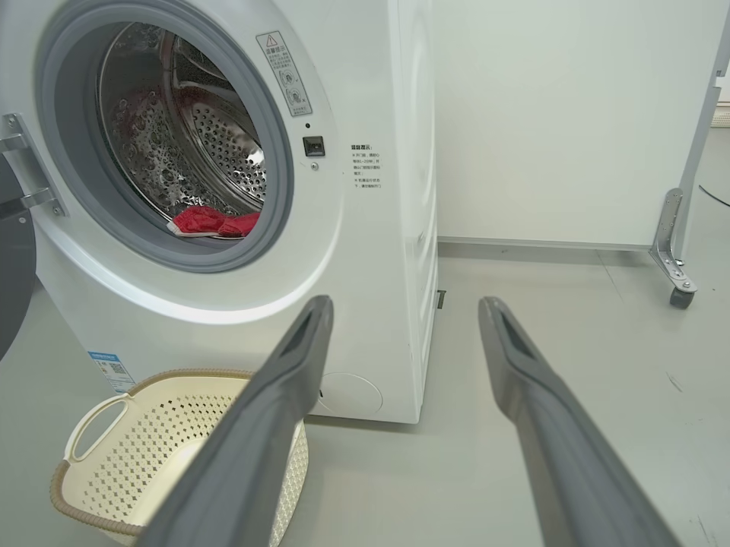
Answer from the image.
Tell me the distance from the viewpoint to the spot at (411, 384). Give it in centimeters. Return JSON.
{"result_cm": 53.7}
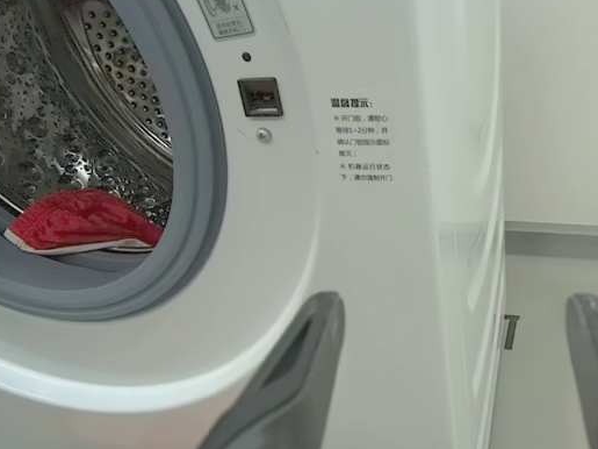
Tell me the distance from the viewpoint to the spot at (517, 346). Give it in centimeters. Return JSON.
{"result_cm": 75.5}
